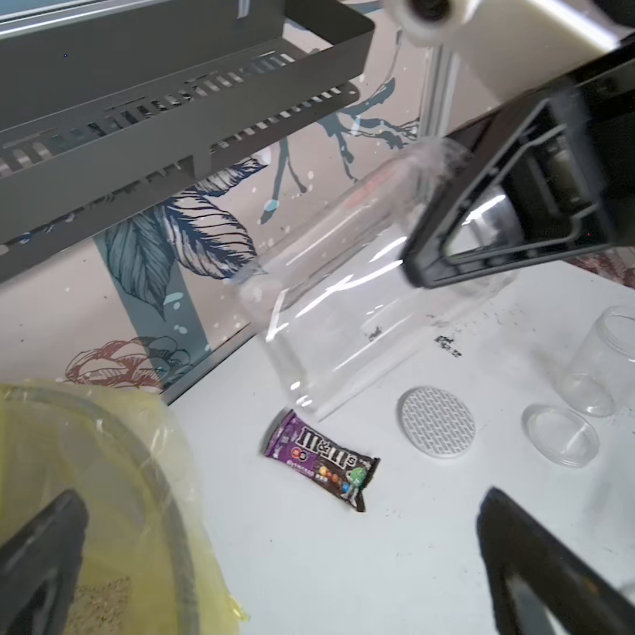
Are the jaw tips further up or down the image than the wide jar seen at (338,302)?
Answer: down
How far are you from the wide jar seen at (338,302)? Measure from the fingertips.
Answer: approx. 85 mm
